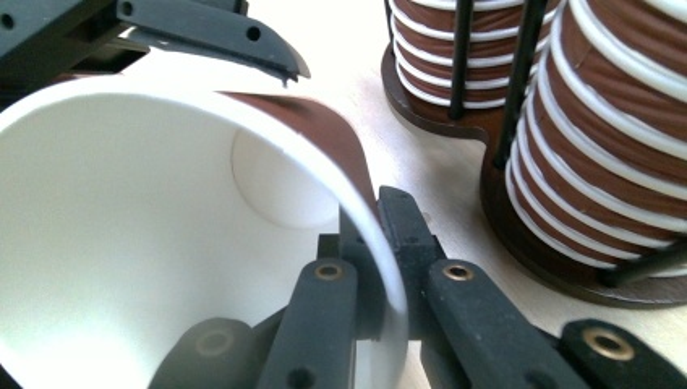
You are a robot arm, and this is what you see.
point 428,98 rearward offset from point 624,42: 11.6 cm
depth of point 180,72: 28.2 cm
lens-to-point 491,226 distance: 16.7 cm
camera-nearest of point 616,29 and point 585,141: Point 616,29
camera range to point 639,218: 10.1 cm
